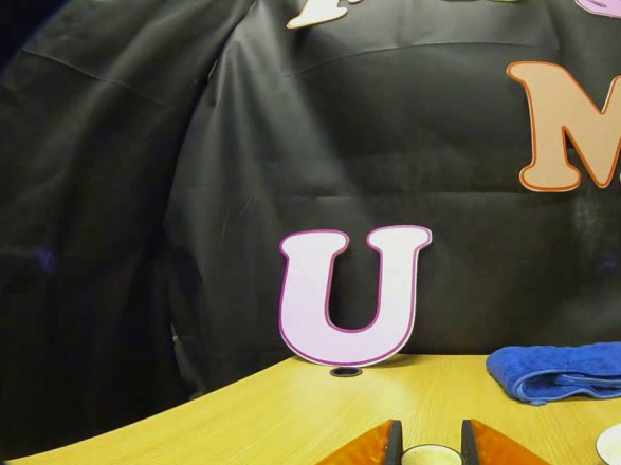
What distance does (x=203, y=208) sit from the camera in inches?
28.31

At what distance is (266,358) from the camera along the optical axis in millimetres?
659

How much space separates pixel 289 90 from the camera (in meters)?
0.766

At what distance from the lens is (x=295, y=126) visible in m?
0.744

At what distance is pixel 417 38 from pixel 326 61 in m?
0.220

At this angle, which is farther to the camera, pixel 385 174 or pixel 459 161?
pixel 385 174

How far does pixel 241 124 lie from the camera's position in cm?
75.8

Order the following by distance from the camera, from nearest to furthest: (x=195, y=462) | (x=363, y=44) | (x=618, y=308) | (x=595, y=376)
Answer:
(x=195, y=462)
(x=595, y=376)
(x=618, y=308)
(x=363, y=44)

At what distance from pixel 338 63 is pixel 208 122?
1.090ft

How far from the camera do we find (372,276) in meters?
0.660

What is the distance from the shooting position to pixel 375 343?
56.4cm

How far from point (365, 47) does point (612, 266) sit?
2.548 ft

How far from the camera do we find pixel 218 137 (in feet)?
2.469

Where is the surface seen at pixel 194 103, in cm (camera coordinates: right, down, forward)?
(-31.9, -36.2, 76.8)

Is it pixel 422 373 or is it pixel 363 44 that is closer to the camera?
pixel 422 373

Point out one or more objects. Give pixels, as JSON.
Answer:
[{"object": "teacup lid", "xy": [432, 464]}]

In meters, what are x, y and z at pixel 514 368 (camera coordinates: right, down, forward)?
(0.268, 0.212, 0.365)

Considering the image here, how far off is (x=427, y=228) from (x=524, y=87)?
382mm
